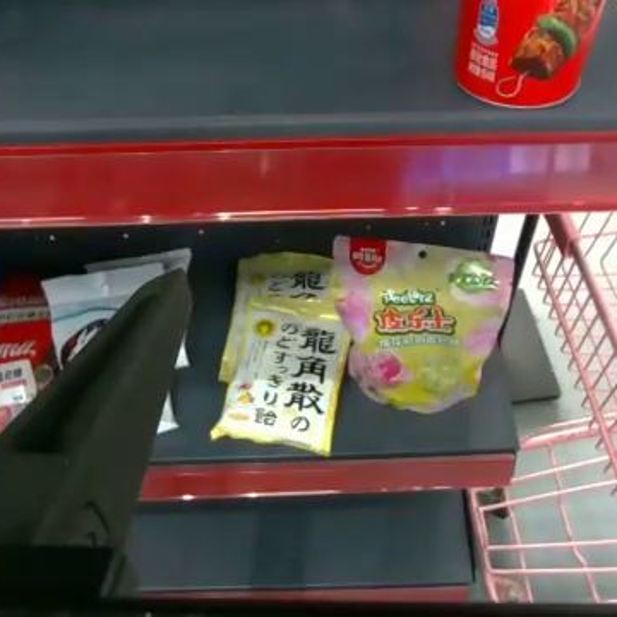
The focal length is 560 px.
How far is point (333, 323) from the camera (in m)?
0.677
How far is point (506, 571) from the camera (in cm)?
90.1
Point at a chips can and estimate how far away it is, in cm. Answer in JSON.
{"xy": [523, 36], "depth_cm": 24.9}
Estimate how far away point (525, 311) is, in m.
1.283
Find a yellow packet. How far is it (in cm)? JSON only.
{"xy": [287, 383], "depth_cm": 63.1}
